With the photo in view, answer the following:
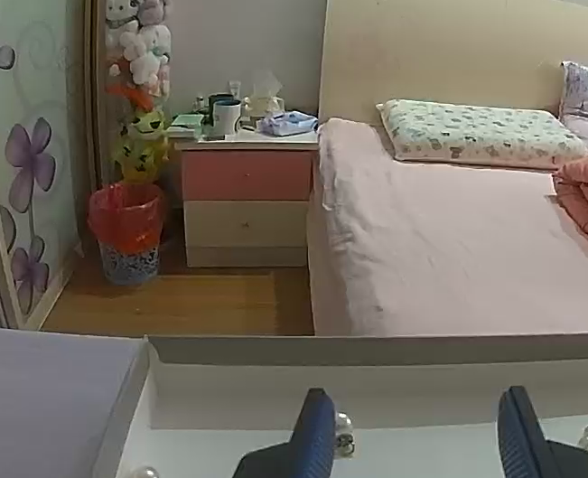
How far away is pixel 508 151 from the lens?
1.626 m

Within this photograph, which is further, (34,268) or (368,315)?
(34,268)

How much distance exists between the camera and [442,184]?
1.468 m

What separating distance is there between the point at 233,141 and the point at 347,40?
56.8cm

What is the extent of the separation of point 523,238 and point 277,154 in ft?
2.890

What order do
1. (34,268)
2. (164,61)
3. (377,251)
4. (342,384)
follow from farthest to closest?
(164,61) > (34,268) > (377,251) > (342,384)

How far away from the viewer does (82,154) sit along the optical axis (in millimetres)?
2021

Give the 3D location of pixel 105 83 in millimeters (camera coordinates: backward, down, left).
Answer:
(-1930, -569, 720)

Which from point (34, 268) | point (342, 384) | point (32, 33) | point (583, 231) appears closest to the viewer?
point (342, 384)

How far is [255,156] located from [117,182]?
633mm

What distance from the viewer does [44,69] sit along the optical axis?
1595mm

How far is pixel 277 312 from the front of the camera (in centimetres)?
172.4

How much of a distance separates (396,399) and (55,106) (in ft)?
5.888

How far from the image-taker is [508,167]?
5.417ft

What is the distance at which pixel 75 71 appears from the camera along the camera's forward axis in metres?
1.856

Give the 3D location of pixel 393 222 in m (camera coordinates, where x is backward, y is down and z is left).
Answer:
(-1.243, -0.037, -0.224)

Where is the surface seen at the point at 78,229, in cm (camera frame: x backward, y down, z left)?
(-200.6, -4.5, 82.9)

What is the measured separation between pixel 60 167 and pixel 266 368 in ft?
5.875

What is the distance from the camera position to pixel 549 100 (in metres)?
1.981

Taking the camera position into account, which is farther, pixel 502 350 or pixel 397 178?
pixel 397 178

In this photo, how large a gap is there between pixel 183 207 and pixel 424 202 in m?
0.876

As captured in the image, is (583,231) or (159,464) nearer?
(159,464)

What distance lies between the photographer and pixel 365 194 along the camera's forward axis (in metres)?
1.396
